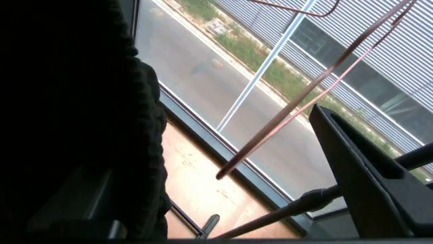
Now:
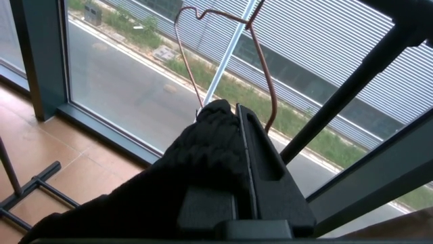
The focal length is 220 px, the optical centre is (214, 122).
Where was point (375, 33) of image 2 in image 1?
out of view
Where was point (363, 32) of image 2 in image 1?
out of view
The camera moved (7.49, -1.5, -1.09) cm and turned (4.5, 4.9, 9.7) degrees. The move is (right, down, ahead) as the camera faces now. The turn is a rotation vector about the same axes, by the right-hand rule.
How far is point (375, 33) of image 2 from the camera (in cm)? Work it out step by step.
In image 1: out of view, so can't triangulate
Estimated depth ≈ 57.4 cm
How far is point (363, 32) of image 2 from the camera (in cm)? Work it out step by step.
In image 1: out of view, so can't triangulate
Estimated depth ≈ 58.2 cm
